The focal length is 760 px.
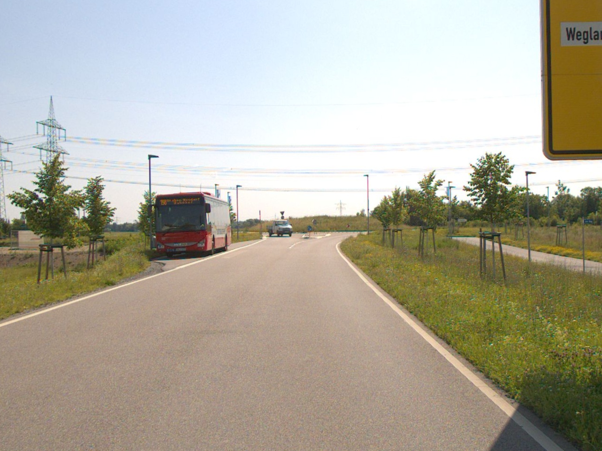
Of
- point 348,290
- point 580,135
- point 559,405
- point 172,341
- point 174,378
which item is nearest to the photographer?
point 559,405

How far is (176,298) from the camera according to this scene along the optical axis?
1573 centimetres

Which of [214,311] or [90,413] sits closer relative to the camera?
[90,413]

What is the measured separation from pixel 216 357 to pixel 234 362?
444 millimetres

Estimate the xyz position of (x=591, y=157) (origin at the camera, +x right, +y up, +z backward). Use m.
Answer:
(3.46, 0.77, -8.92)

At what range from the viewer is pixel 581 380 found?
6533 millimetres

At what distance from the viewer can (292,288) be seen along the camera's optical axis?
18561 millimetres

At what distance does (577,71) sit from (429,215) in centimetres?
2885

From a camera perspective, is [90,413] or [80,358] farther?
[80,358]

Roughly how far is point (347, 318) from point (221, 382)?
536cm

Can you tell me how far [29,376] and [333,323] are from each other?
17.3ft

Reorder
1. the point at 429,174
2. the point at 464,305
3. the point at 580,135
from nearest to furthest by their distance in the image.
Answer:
1. the point at 580,135
2. the point at 464,305
3. the point at 429,174

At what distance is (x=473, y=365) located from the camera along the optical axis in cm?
834

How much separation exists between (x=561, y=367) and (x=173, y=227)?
1224 inches

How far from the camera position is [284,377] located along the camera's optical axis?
7623 millimetres

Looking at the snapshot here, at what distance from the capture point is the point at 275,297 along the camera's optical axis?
15993 millimetres

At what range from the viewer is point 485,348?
27.7 ft

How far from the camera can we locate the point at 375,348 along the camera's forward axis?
9452 millimetres

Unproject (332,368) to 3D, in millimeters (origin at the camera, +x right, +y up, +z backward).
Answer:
(333, -1461, -8139)

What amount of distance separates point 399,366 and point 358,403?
1827 millimetres

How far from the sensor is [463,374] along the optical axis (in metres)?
7.80

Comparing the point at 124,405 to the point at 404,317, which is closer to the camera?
the point at 124,405

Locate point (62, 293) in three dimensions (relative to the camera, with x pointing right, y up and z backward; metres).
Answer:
(-5.36, -1.46, -17.31)
